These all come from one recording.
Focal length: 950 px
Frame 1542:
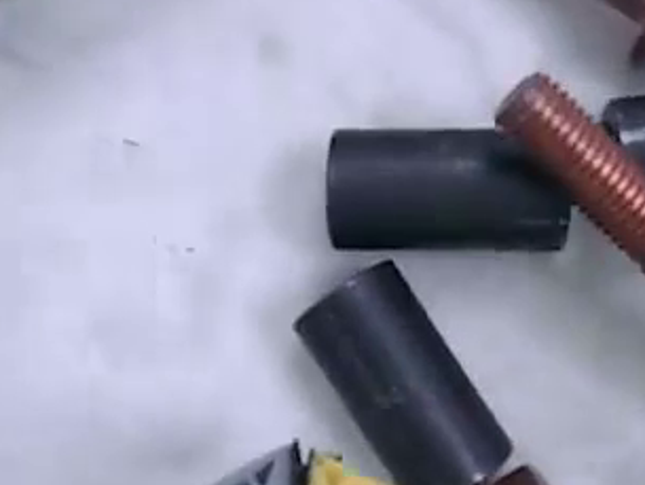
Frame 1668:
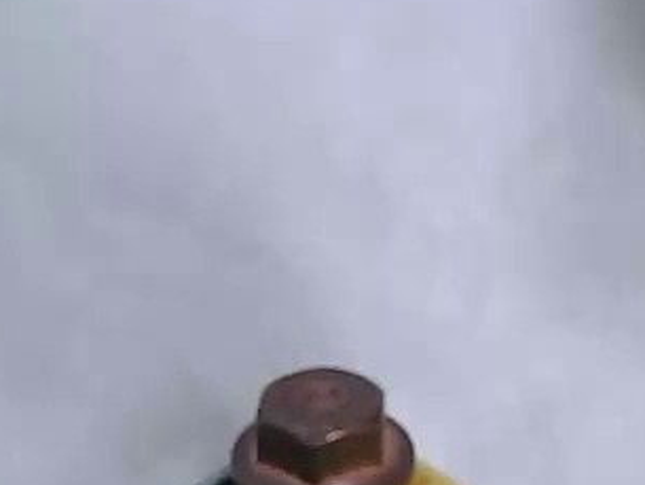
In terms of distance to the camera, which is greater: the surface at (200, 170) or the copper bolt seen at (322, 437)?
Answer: The surface at (200, 170).
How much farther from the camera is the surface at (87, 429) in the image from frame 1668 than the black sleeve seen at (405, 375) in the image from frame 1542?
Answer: 0.8 in.
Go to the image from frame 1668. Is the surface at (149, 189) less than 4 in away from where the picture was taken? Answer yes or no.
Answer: No.
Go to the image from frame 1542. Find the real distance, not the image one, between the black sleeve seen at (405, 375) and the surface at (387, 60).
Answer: Around 2.1 in.
